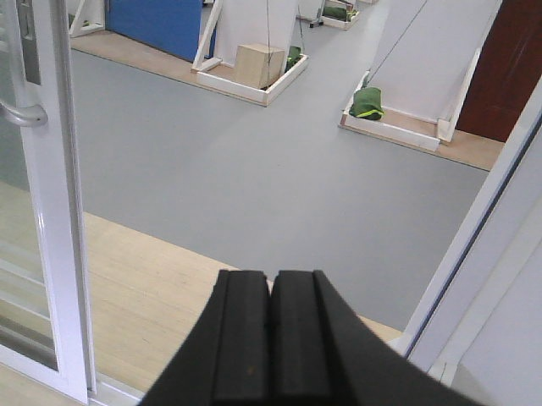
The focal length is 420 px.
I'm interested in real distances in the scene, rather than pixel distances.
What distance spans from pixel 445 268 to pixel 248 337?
1.819ft

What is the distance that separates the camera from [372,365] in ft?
0.238

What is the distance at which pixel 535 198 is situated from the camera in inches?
17.53

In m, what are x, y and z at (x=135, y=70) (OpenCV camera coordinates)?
(-0.894, -0.810, 2.884)

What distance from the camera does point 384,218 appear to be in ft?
6.366

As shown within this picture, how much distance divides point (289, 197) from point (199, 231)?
482 millimetres

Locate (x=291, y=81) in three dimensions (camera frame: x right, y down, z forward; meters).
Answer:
(0.183, -0.818, 3.192)

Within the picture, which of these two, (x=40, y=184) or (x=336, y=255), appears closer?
(x=40, y=184)

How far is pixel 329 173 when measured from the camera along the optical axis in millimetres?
2161

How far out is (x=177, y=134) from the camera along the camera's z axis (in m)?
2.238

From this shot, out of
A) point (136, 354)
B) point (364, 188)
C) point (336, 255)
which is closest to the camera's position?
point (136, 354)

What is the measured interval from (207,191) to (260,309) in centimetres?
177.5

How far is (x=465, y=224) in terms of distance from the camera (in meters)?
0.549

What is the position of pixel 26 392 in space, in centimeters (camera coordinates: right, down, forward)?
(-54.2, 45.8, 95.9)

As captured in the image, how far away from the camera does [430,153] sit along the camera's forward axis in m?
2.589

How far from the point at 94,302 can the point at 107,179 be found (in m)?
0.688

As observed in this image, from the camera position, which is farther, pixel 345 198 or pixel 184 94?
pixel 184 94

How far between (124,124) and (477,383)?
2046 mm

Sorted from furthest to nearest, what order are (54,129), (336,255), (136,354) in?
(336,255), (136,354), (54,129)

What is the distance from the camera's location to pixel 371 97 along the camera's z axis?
2715 mm

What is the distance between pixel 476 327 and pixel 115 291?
3.461 feet

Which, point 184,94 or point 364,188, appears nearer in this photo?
point 364,188

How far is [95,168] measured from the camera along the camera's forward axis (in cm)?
186.9
